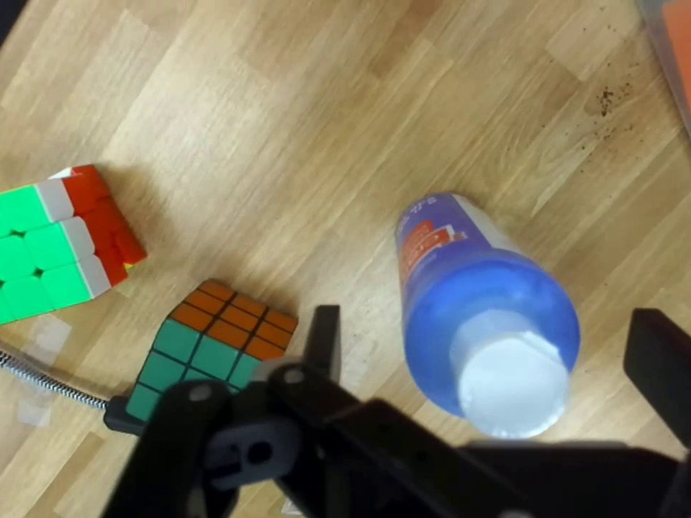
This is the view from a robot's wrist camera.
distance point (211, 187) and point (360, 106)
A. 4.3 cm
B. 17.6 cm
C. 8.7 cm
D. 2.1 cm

C.

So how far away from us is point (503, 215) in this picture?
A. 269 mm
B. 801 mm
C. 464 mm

A.

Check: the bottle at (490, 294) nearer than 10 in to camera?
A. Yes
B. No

A.

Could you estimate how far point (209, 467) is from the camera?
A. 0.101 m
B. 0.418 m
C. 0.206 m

A.

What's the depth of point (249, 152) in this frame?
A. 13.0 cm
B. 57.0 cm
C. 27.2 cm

C.

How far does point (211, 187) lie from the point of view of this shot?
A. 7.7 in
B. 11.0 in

B.

